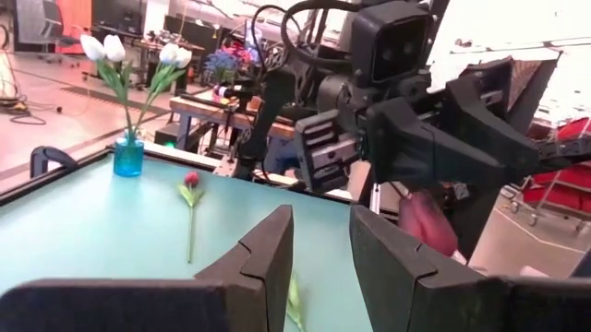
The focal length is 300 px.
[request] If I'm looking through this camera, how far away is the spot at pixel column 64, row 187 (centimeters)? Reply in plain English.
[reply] From the lens, the spot at pixel column 64, row 187 is about 60.5 cm away.
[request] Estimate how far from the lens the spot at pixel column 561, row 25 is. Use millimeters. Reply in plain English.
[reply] From the lens, the spot at pixel column 561, row 25 is about 3413 mm away.
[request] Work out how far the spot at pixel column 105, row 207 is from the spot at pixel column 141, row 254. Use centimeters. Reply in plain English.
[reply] Measured point to point, the spot at pixel column 105, row 207 and the spot at pixel column 141, row 254 are 16.5 cm apart.
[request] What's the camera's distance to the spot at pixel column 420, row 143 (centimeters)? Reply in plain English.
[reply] Measured from the camera, the spot at pixel column 420, row 143 is 18.6 cm away.
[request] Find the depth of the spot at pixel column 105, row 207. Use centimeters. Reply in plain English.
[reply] The camera sees the spot at pixel column 105, row 207 at a depth of 58.3 cm.
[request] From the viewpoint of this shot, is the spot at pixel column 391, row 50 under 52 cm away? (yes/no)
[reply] Yes.
